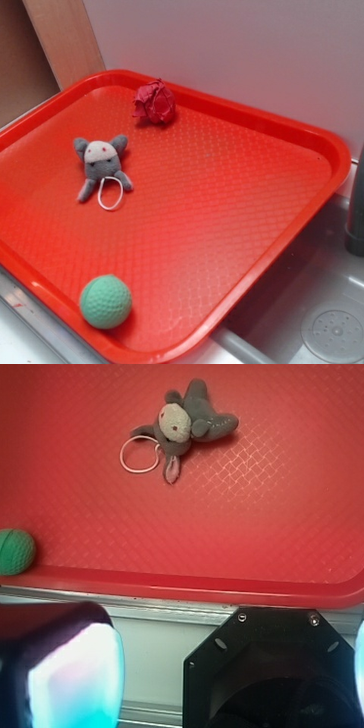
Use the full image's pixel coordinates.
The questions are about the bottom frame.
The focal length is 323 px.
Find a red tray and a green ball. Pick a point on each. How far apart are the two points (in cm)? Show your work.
Red tray: at (321, 571), depth: about 29.1 cm
Green ball: at (9, 550), depth: about 26.6 cm
Gap in the image plane: about 27.3 cm
Depth gap = 29.1 - 26.6 = 2.5 cm
Distance = sqrt(gap in the image plane^2 + depth gap^2) = sqrt(27.3^2 + 2.5^2) = 27.4 cm
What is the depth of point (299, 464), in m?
0.299
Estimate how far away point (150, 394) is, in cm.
30.8
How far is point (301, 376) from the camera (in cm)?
30.6
